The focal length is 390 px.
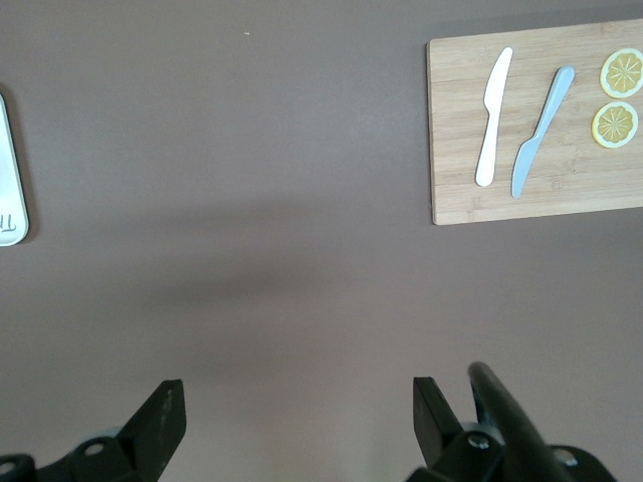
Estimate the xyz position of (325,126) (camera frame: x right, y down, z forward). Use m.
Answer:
(0.001, -0.154, 0.514)

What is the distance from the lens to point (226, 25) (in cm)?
48.7

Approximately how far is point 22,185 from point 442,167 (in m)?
0.57

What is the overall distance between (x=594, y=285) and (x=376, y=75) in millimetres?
437

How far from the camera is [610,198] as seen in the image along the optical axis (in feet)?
1.73

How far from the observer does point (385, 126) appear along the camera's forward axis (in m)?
0.52

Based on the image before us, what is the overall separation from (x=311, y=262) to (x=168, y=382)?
405 millimetres

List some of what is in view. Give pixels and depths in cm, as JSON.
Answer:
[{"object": "wooden cutting board", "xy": [532, 131], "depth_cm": 50.6}]

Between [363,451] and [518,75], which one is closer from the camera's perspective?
[518,75]

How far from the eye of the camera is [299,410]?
60.5cm

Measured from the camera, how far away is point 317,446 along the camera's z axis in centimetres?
62.0

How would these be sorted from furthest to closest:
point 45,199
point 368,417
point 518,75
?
1. point 368,417
2. point 45,199
3. point 518,75

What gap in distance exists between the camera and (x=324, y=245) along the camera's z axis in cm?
54.9

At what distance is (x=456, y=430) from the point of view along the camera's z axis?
0.368ft

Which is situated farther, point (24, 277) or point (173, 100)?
point (24, 277)

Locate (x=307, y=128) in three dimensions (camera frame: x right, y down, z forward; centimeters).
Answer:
(-2.1, -15.2, 51.5)

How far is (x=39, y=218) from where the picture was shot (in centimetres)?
53.7

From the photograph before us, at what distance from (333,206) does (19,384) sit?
551mm
